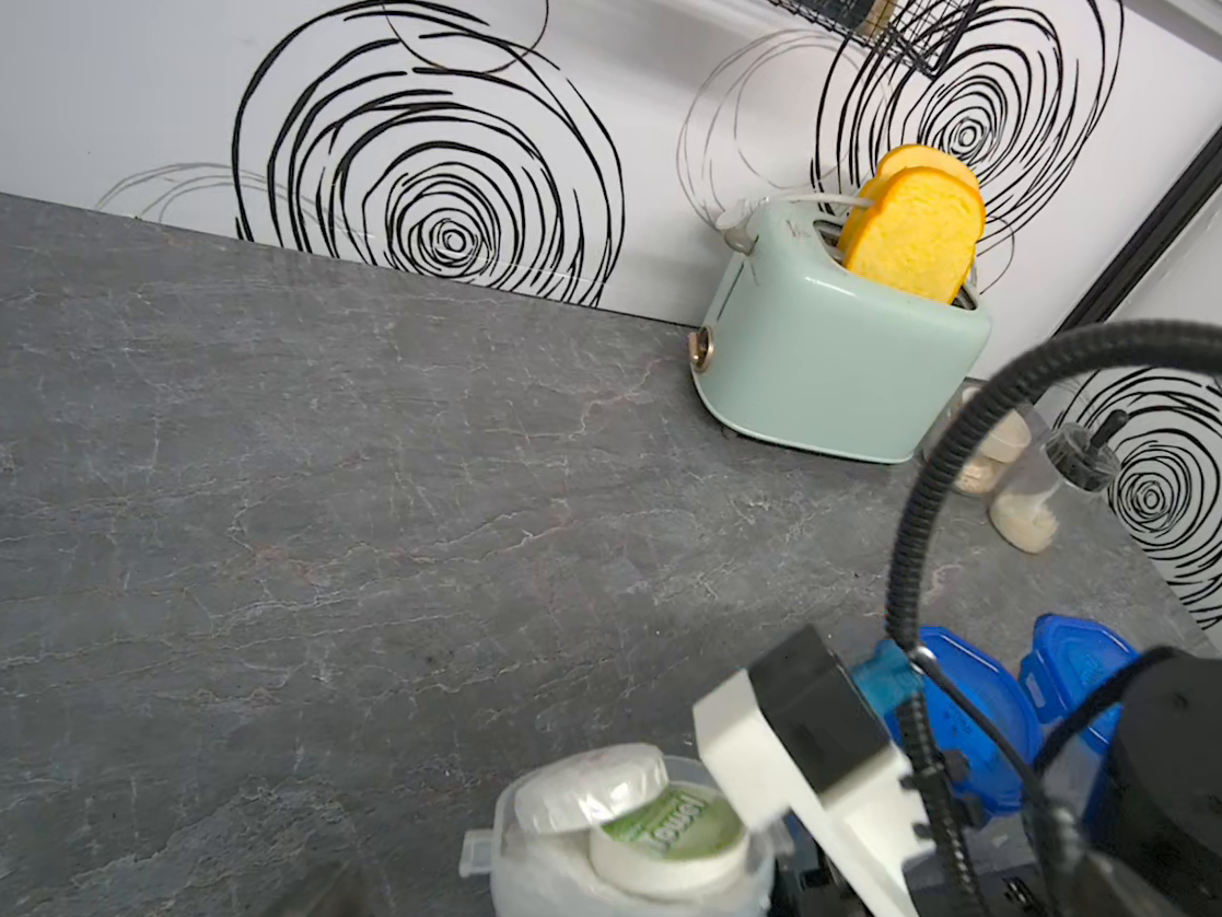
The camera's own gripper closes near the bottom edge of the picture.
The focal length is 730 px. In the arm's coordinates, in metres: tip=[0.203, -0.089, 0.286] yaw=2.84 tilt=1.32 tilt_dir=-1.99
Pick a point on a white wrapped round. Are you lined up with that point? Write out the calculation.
White wrapped round: pixel (585, 794)
Going straight down, the gripper lands: below the picture
Gap right in the picture ≈ 0.005 m
Gap up in the picture ≈ 0.053 m
Picture right, in the arm's axes = (cos(yaw), sin(yaw)) = (cos(2.84), sin(2.84)) = (-0.955, 0.297)
Picture up, in the arm's axes = (-sin(yaw), cos(yaw)) = (-0.297, -0.955)
Move = gap right · picture right + gap up · picture up = 0.005 · (-0.955, 0.297) + 0.053 · (-0.297, -0.955) = (-0.021, -0.049) m
Target = tip + move = (0.203, -0.089) + (-0.021, -0.049) = (0.182, -0.138) m
Length of the move = √((-0.021)² + (-0.049)²) = 0.053 m
Lined up (within 0.02 m)? 0.053 ≥ 0.02, so no
